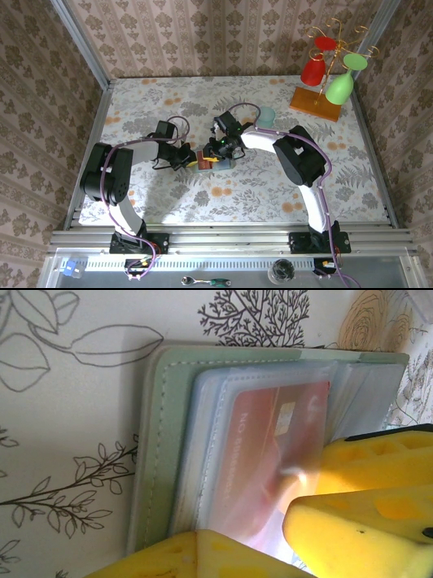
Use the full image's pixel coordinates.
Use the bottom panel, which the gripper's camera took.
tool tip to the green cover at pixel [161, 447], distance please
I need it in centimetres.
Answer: Approximately 3.6 centimetres
